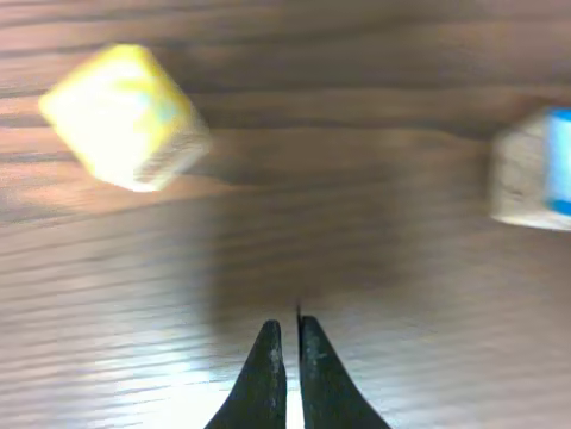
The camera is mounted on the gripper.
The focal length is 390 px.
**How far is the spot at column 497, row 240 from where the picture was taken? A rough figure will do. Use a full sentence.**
The spot at column 497, row 240 has a depth from the camera of 13 cm.

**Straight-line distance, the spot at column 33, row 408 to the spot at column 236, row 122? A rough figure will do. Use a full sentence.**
Taking depth into account, the spot at column 33, row 408 and the spot at column 236, row 122 are 12 cm apart.

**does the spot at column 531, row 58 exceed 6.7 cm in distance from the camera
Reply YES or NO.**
YES.

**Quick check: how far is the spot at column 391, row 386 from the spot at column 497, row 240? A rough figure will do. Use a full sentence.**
Taking depth into account, the spot at column 391, row 386 and the spot at column 497, row 240 are 6 cm apart.

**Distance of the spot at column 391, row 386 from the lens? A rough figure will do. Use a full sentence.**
The distance between the lens and the spot at column 391, row 386 is 13 cm.

